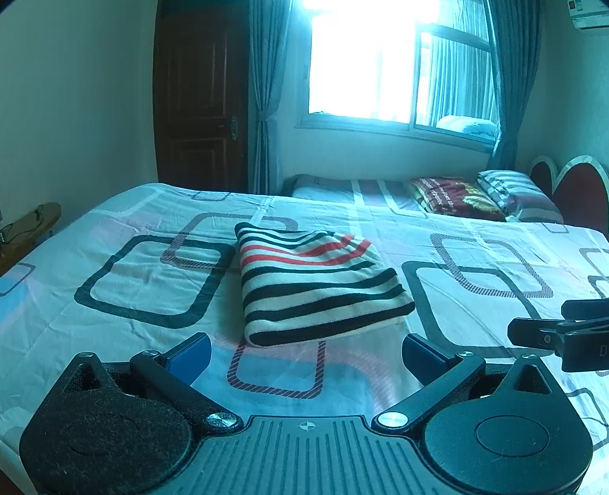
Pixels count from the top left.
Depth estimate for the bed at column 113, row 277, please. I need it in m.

Estimated at 0.5 meters.

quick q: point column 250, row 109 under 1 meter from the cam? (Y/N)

N

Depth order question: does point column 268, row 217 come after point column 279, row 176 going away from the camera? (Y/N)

N

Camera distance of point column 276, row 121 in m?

1.9 meters from the camera.

